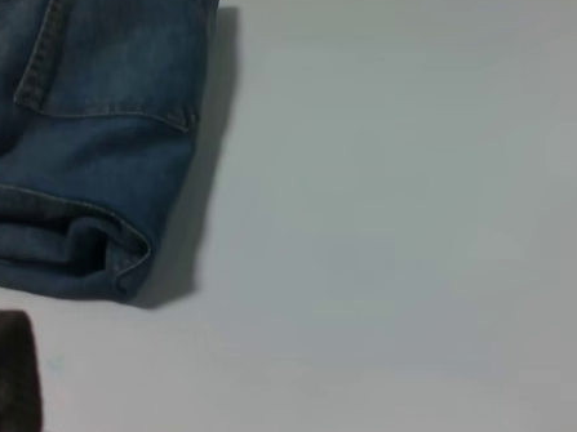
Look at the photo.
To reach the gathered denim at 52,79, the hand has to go left.
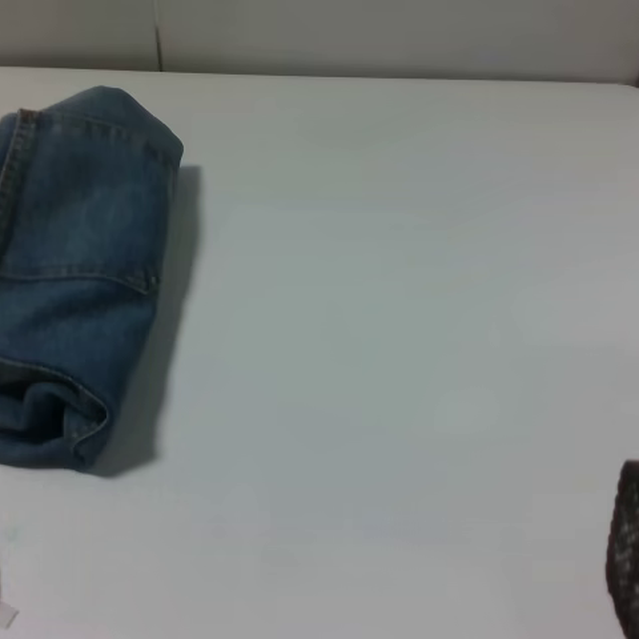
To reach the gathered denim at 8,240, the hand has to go left.
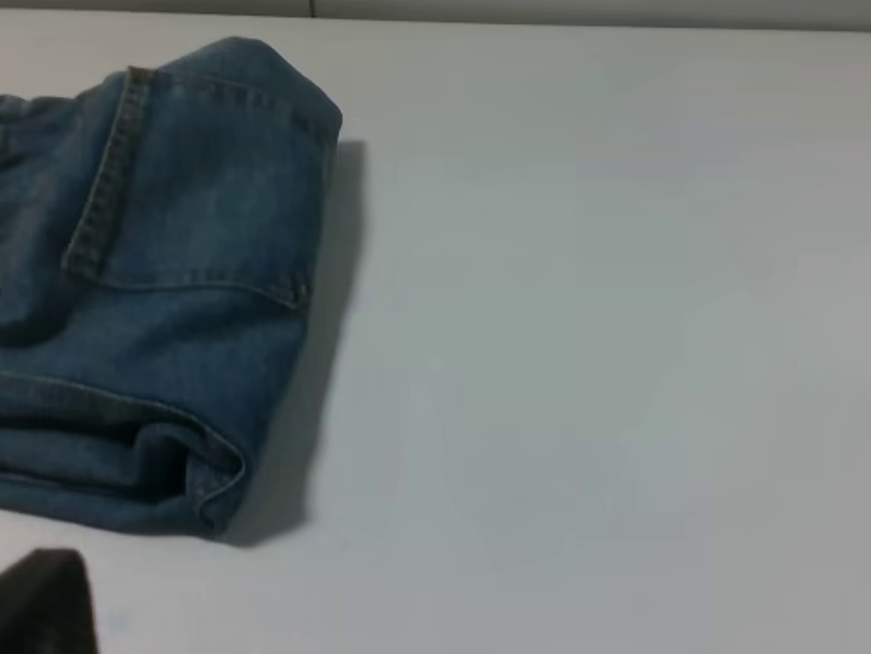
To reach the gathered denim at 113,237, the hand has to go left.
